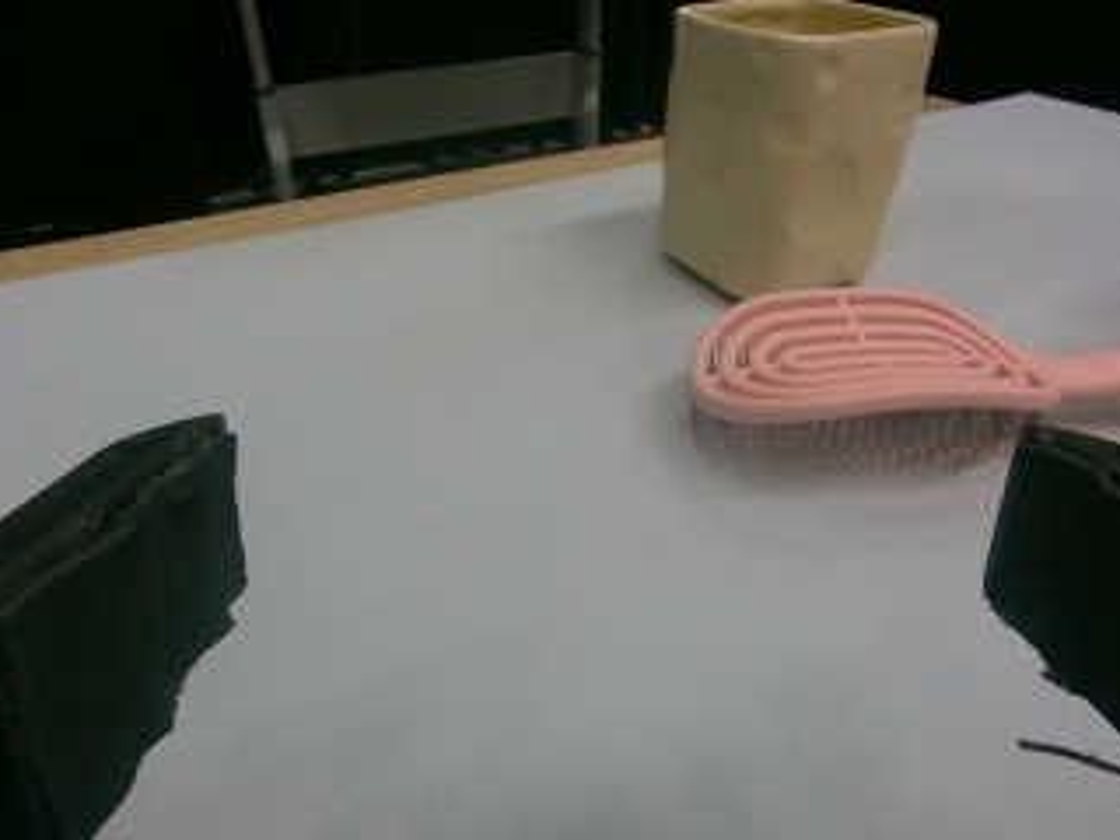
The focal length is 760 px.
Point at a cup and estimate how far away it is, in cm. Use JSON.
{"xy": [796, 71], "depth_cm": 27.5}
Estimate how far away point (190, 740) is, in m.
0.178
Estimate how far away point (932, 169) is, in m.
0.481
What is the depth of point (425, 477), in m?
0.250
